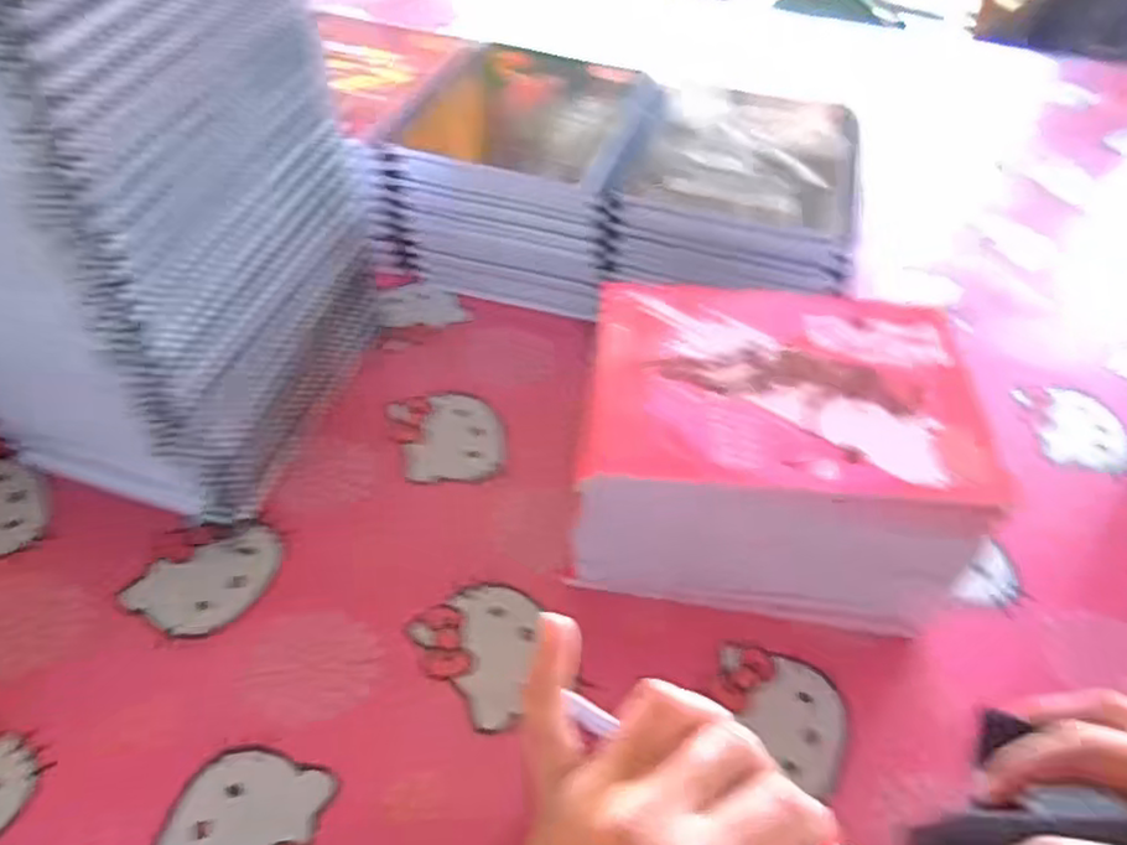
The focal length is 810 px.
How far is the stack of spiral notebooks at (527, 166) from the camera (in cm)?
65.6
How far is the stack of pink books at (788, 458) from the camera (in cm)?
46.6
